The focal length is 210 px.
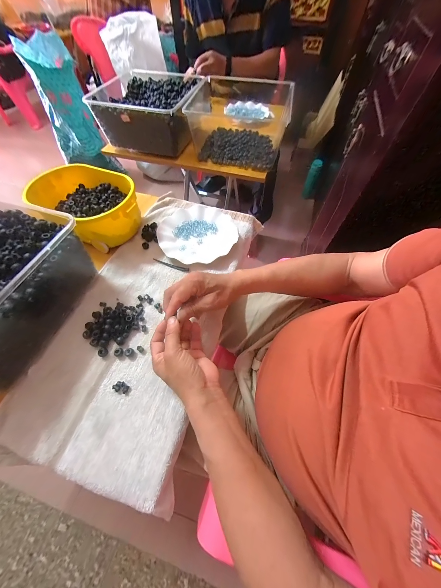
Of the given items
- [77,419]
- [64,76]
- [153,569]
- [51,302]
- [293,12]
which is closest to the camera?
[77,419]

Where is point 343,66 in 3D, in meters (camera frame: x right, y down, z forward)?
(0.761, -1.409, 1.273)

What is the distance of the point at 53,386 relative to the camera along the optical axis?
35.5 centimetres

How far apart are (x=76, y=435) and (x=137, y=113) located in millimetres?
803

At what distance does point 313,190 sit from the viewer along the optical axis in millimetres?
1353

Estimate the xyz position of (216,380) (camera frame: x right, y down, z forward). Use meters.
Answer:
(-0.006, 0.126, 0.300)

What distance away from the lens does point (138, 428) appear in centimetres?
31.4

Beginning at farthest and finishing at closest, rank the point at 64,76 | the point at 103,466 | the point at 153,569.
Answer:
the point at 64,76 > the point at 153,569 > the point at 103,466

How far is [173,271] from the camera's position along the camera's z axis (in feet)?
1.511

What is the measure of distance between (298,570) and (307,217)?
1657mm

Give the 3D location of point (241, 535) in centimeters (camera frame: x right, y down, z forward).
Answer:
(2.1, 25.1, 21.4)

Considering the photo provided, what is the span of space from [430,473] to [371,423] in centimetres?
4.8

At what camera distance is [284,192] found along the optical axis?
4.662 ft

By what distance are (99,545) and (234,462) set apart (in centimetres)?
74.3

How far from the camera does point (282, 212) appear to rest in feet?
5.057

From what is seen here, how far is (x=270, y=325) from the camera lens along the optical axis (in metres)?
0.452

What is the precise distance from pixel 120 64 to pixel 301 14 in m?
1.023

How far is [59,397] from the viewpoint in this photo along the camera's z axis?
1.139ft

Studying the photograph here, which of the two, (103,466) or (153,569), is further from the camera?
(153,569)

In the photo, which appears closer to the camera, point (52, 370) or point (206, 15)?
point (52, 370)

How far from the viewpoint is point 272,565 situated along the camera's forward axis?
0.200m

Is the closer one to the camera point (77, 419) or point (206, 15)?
point (77, 419)

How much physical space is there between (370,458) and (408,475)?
0.088ft
